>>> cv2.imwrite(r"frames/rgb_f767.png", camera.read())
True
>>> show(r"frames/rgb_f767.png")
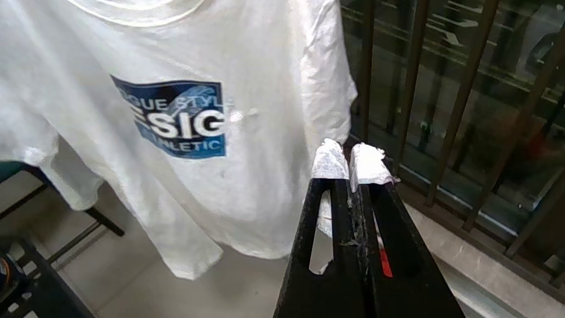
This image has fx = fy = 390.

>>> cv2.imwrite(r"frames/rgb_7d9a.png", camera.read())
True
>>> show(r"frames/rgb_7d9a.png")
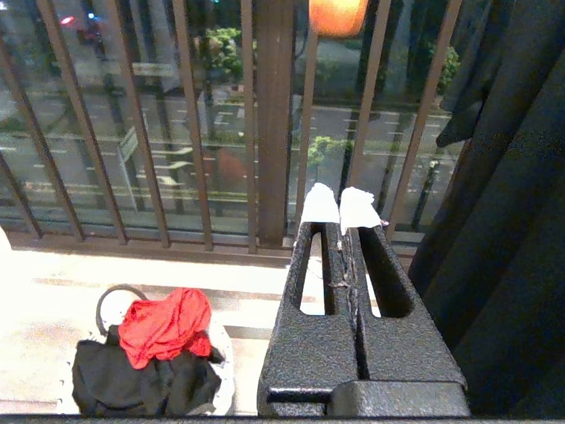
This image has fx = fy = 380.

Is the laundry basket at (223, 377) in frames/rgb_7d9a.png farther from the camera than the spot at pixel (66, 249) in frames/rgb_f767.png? No
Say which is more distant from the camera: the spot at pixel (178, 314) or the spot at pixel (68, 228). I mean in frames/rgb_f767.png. The spot at pixel (68, 228)
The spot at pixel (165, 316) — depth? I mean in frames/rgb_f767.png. 1.40 meters
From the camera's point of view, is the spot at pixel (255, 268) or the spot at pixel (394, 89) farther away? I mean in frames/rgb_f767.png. The spot at pixel (255, 268)
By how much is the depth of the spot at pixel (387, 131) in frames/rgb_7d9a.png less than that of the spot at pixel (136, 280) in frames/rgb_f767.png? 0.61 meters
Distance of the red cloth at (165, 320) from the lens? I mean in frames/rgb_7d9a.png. 0.90 meters
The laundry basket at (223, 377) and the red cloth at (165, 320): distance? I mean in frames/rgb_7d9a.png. 0.19 meters
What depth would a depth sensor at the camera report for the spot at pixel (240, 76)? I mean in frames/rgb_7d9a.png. 0.85 meters
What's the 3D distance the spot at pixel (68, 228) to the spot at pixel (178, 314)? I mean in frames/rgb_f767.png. 0.60 meters
